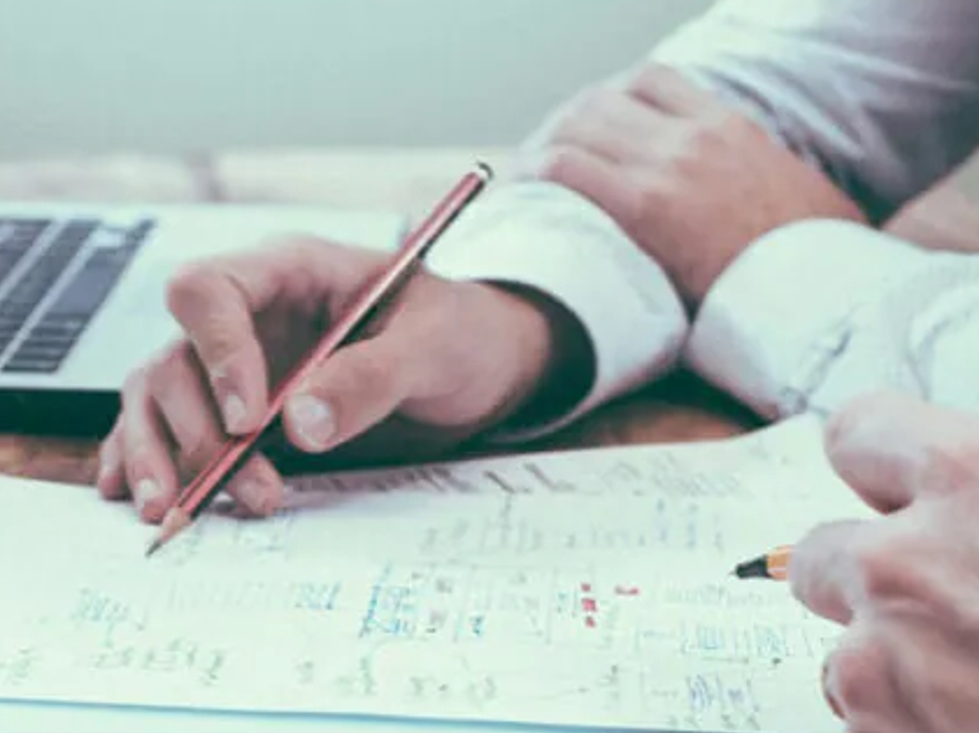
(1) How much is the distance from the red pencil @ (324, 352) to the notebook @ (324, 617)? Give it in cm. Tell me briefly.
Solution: The vector from the red pencil @ (324, 352) to the notebook @ (324, 617) has a length of 9.7 centimetres.
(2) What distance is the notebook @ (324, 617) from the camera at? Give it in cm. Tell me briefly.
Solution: From the lens, the notebook @ (324, 617) is about 57.4 centimetres away.
